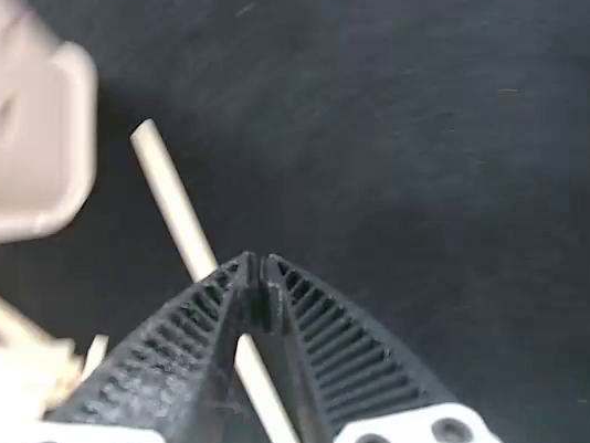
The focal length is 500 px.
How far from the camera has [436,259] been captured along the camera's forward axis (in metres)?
0.168

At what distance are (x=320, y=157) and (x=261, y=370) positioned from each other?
0.077 metres

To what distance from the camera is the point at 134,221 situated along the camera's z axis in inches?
7.40

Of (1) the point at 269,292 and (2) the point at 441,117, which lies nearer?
(1) the point at 269,292

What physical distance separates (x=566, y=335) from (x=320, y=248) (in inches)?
3.22

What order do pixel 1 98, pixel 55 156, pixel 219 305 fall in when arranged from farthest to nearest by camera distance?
pixel 55 156 > pixel 1 98 > pixel 219 305

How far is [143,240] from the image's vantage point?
186mm

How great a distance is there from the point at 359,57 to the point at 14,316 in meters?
0.160

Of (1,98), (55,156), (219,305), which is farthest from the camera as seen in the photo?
(55,156)

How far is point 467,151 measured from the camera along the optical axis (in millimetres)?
173

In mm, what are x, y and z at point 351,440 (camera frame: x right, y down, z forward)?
(8, 32, 76)

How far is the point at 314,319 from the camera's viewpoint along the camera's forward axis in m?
0.106

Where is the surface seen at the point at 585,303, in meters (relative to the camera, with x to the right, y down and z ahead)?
(0.091, 0.026, 0.159)

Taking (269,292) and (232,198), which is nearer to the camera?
(269,292)

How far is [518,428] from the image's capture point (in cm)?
15.6

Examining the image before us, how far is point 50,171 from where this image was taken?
0.571 ft

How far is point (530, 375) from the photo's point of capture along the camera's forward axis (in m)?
0.158

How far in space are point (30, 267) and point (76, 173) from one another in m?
0.040

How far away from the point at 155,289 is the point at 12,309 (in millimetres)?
56

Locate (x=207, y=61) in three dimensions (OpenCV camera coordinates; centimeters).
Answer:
(-3.4, -6.3, 19.5)

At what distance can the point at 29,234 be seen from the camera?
194 millimetres

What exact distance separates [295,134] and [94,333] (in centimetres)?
10.2

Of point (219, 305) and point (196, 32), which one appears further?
point (196, 32)
